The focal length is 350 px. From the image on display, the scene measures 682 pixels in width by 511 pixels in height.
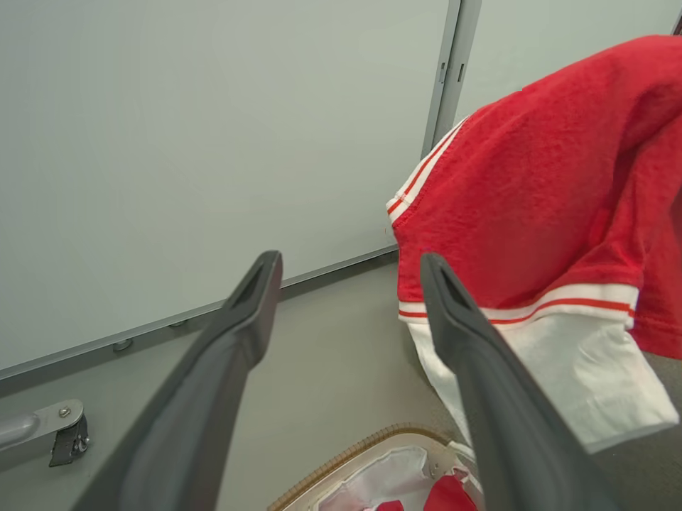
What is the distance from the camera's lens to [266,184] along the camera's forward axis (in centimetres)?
60.2

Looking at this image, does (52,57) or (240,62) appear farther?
(240,62)

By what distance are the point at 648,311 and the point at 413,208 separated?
144 mm

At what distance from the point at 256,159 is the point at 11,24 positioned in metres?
0.32

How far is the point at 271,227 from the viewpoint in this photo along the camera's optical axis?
65.5 cm

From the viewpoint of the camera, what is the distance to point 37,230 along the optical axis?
45.1 centimetres

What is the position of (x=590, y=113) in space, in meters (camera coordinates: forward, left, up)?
(0.163, -0.122, 0.069)

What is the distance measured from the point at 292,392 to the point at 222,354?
0.60 meters

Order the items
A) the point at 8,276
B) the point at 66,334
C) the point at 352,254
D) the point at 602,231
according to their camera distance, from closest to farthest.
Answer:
the point at 602,231 < the point at 8,276 < the point at 66,334 < the point at 352,254

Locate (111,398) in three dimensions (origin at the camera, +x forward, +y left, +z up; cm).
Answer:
(58.7, 39.3, -24.6)

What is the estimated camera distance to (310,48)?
0.52m

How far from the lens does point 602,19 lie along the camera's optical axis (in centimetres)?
83.8

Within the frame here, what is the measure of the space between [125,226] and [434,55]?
624 millimetres

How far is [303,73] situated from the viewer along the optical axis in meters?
0.53

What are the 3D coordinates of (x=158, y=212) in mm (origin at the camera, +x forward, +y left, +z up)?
(527, 280, 67)

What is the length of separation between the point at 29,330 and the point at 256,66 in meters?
0.53

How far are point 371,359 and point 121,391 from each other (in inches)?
17.98

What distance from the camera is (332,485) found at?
0.40 metres

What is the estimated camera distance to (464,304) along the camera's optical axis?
86 millimetres

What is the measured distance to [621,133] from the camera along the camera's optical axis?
0.15 meters

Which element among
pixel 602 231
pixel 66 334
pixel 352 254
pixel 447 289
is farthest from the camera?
pixel 352 254

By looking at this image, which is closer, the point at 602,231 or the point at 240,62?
the point at 602,231

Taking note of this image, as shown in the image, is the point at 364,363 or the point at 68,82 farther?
the point at 364,363
